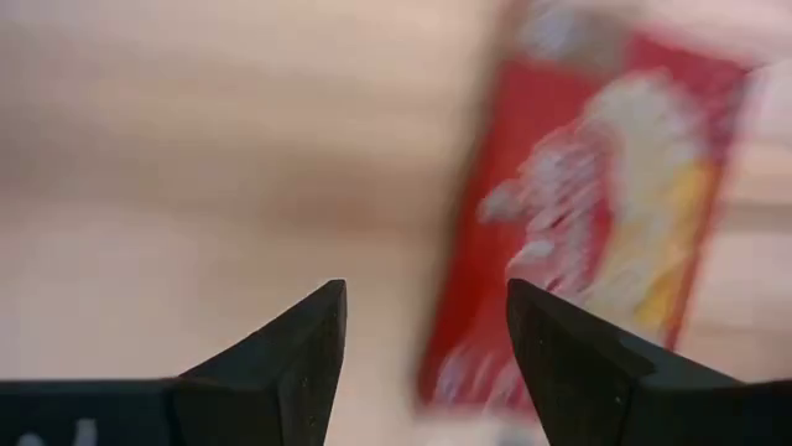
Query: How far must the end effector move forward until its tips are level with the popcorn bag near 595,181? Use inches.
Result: 2.3 in.
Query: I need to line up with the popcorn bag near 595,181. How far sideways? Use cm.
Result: 6.9 cm to the right.
